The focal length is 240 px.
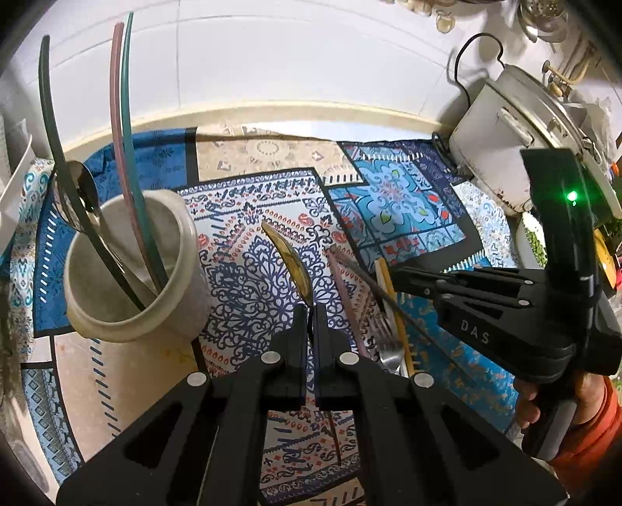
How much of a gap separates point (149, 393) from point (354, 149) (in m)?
0.395

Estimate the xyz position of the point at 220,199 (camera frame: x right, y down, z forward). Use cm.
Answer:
(-9.8, -5.5, 24.0)

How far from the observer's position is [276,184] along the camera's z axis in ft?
0.880

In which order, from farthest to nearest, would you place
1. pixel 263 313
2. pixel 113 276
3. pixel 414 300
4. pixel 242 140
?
pixel 242 140
pixel 414 300
pixel 263 313
pixel 113 276

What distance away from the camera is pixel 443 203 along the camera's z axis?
0.331 m

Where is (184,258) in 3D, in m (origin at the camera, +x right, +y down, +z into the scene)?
(-0.063, 0.004, 0.107)

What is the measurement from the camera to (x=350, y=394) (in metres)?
0.066

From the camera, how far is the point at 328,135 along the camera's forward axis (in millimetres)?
335

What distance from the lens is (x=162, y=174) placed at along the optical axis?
0.779 feet

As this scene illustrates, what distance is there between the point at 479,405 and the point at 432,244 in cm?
22.1

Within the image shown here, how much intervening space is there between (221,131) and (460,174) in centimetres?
40.8

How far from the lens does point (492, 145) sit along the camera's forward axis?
11.92 inches

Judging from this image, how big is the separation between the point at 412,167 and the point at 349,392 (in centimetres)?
38.5

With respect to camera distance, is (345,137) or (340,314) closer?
(340,314)

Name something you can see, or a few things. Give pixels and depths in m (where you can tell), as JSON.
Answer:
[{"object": "gold spoon", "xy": [289, 254]}, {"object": "white ceramic utensil cup", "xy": [134, 265], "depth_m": 0.127}, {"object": "steel fork", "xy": [383, 338], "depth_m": 0.206}, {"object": "steel spoon", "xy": [82, 194]}, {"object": "dark green stick", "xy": [65, 175]}, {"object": "white rice cooker", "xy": [500, 151], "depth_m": 0.293}]

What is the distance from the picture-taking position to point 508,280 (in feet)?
0.420

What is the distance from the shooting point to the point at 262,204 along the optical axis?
249 mm

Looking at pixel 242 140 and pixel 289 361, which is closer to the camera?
pixel 289 361
